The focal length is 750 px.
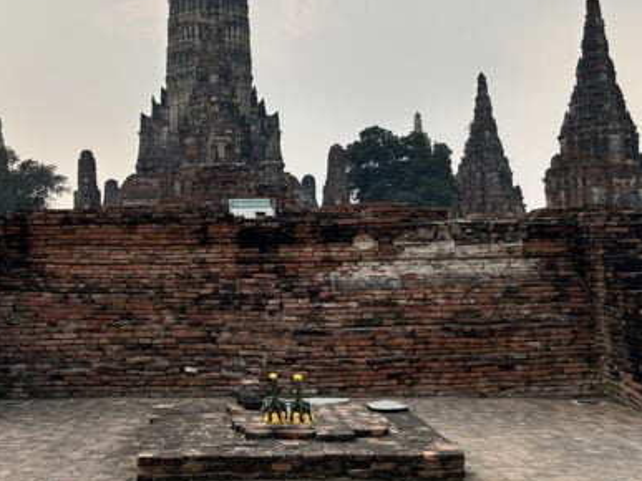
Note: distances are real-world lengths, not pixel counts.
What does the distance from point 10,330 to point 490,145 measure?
1604 inches

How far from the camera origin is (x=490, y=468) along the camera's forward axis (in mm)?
6274

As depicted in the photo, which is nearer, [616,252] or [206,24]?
[616,252]

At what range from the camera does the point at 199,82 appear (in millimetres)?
33765

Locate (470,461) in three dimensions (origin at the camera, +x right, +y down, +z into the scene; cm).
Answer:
(116, 177, 648)

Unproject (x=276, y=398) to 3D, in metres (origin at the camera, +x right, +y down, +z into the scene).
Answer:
(-0.41, 1.36, 6.64)

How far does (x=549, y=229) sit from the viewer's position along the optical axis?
1018 centimetres

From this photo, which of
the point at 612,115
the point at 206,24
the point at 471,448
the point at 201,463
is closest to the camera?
the point at 201,463

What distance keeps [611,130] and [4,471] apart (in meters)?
31.4

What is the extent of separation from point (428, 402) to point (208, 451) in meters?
3.87

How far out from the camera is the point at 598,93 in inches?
1299

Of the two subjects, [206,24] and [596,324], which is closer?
[596,324]

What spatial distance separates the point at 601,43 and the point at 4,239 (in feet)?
97.9

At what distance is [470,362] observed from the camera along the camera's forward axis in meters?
9.55

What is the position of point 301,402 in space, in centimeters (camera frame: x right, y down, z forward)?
(-20, 138, 665)

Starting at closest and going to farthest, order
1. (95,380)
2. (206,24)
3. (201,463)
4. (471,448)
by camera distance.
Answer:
(201,463), (471,448), (95,380), (206,24)

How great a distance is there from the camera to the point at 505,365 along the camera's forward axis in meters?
9.63

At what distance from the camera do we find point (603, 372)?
9752mm

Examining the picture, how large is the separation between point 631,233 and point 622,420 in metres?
2.77

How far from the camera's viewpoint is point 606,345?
31.8 feet

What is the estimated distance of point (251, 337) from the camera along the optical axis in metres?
9.30

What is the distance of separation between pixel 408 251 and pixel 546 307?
180 centimetres

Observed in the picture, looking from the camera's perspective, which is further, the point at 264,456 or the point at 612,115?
the point at 612,115
